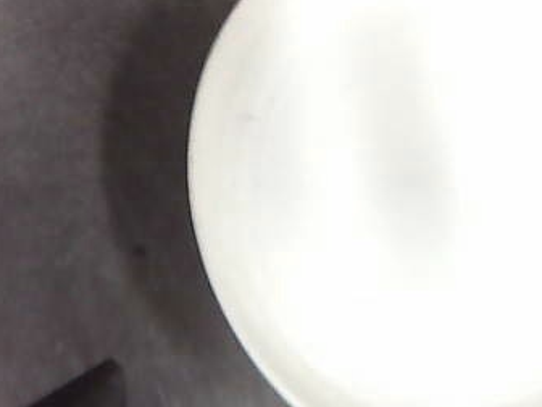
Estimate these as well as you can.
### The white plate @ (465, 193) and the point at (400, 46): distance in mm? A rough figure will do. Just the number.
61

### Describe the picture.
A large, round white object that looks like a plate sits on a dark grey surface, with a dark gripper tip at the bottom left.

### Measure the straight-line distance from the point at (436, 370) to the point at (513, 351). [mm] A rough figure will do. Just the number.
30

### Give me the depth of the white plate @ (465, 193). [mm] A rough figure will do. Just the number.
267

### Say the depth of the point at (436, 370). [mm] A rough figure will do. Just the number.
250

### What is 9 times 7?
9 times 7 is 63.

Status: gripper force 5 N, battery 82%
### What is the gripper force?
The gripper force is 5 N.

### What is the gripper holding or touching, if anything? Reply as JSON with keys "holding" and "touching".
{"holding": null, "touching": null}

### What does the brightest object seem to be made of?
It looks like smooth ceramic or plastic.

